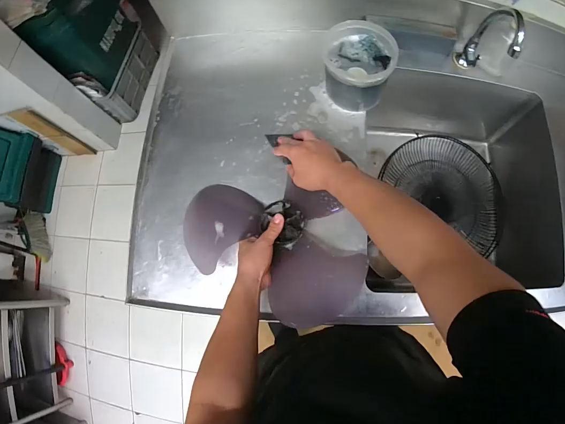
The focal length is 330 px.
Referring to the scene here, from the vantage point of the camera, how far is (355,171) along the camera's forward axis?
48.8cm

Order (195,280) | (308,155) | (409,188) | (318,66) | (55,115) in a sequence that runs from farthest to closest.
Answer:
(55,115), (409,188), (318,66), (195,280), (308,155)

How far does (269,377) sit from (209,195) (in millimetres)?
924

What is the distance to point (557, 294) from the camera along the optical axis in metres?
0.521

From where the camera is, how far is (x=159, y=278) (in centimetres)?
63.0

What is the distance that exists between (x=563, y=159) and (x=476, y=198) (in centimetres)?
34.7

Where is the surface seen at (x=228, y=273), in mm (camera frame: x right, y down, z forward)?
(-106, 119, 627)

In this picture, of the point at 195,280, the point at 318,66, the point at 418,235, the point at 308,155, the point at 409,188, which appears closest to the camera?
the point at 418,235

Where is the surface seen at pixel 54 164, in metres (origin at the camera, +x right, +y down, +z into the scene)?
(-1.237, -0.261, 1.464)

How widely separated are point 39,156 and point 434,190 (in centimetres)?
173.9

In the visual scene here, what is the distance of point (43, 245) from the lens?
1390 mm

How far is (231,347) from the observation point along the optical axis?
418 millimetres

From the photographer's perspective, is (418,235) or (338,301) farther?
(338,301)

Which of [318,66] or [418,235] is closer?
[418,235]

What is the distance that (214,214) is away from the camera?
2.027 ft

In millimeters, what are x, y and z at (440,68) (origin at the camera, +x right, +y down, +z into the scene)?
(404, -374, 721)

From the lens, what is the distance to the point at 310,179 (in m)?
0.549

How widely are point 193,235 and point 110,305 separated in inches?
42.77

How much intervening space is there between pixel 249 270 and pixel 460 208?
2.351 feet

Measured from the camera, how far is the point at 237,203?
62.9 centimetres

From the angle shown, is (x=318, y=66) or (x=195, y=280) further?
(x=318, y=66)

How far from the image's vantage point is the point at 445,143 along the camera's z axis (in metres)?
0.964

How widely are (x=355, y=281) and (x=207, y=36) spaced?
676mm
